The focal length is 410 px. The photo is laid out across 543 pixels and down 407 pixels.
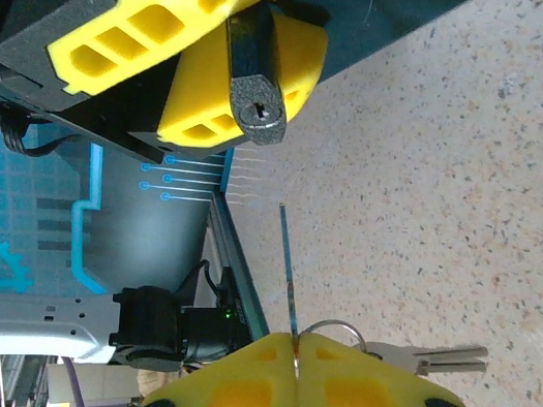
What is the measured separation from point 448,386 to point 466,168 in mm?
99

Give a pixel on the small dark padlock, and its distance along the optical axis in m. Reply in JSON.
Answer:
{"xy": [257, 107], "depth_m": 0.099}

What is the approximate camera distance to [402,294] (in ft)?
0.70

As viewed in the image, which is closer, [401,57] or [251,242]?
[401,57]

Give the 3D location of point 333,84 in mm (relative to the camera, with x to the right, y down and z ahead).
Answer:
(49, -94, 318)

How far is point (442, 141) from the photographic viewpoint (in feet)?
0.64

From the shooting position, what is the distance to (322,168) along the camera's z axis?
32.7 cm

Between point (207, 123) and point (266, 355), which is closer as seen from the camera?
point (266, 355)

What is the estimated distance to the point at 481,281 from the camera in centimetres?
16.6

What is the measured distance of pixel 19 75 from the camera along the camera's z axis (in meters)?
0.11

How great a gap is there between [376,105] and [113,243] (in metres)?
0.65

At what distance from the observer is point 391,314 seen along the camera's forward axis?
22.4 cm

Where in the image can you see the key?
(288, 263)

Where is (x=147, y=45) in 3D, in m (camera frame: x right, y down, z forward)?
(-0.031, -0.039, 0.101)

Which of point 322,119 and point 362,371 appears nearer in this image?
point 362,371

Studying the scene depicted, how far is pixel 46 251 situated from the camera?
75.3 cm

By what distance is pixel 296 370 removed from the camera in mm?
72

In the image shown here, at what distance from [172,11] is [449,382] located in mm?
183

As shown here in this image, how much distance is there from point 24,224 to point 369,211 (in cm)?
67.6
